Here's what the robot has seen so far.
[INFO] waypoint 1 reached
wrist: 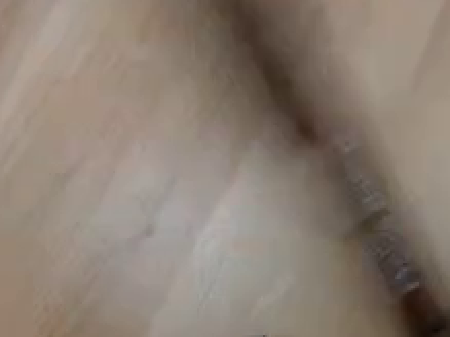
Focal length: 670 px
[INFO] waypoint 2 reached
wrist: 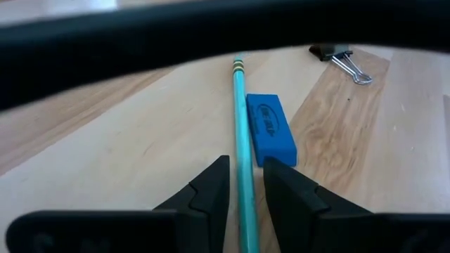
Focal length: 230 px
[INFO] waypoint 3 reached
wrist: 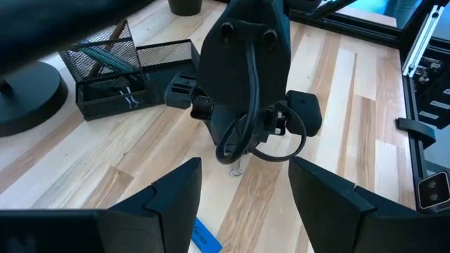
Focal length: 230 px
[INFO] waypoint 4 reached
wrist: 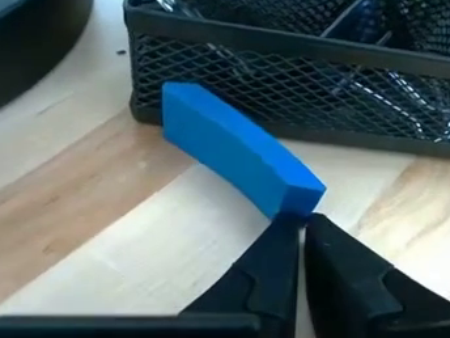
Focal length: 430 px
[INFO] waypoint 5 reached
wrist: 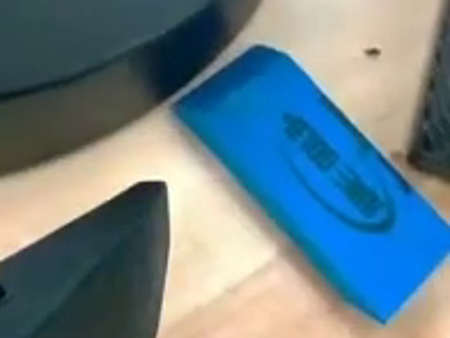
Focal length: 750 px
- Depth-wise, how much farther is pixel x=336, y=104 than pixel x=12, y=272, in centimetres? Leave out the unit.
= 4.7
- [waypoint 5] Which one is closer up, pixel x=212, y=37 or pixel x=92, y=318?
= pixel x=92, y=318
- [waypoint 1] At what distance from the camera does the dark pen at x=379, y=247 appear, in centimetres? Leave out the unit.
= 11.3
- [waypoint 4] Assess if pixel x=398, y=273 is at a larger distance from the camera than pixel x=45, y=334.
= yes
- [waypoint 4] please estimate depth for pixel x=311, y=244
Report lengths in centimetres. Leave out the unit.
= 8.8
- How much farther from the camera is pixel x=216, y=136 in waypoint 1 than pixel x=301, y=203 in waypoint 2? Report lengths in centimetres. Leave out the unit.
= 5.7
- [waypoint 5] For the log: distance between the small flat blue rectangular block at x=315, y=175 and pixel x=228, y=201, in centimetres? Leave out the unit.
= 1.5
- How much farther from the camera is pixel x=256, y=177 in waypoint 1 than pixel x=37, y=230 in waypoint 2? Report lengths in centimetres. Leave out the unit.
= 8.4
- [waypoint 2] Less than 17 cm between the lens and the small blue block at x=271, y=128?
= yes
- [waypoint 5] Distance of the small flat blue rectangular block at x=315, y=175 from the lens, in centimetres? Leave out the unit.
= 12.0
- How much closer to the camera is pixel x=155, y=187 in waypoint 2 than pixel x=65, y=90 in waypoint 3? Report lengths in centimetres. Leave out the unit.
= 29.2
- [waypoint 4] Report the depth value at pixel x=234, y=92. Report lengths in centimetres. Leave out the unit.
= 10.9
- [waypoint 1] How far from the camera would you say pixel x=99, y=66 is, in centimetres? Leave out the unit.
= 12.6
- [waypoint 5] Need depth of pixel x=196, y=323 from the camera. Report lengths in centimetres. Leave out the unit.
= 11.5
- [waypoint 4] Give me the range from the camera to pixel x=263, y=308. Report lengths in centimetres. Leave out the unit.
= 6.1
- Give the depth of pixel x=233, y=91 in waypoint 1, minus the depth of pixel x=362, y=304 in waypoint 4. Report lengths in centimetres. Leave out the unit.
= 6.0
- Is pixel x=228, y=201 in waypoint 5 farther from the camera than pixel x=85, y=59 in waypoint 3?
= no
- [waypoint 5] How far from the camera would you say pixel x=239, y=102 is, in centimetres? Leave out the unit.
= 12.3
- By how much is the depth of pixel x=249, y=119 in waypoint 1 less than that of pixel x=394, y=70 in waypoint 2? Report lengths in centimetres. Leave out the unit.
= 4.7
